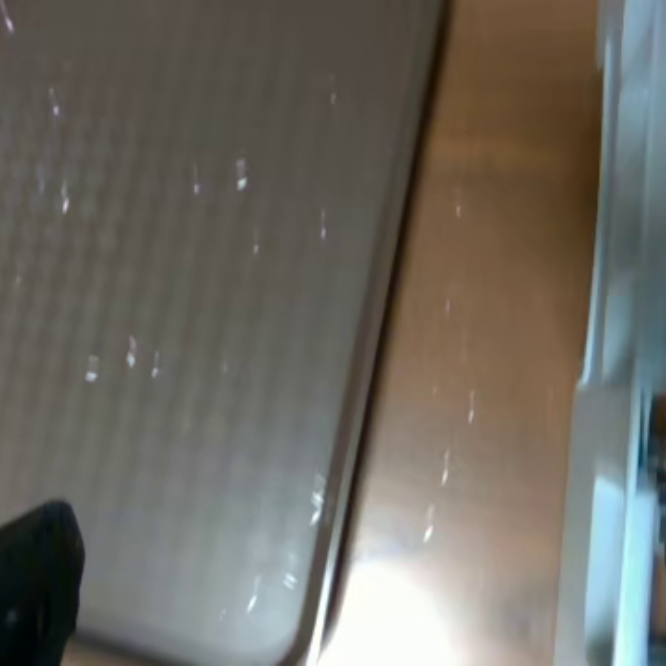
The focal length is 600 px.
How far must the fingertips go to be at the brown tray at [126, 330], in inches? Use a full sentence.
Measured at the fingertips, my distance to the brown tray is 10.7 inches.
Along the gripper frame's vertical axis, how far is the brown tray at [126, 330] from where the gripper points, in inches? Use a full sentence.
The up/down offset of the brown tray at [126, 330] from the tool axis, in the gripper's own frame, is 2.6 inches down.
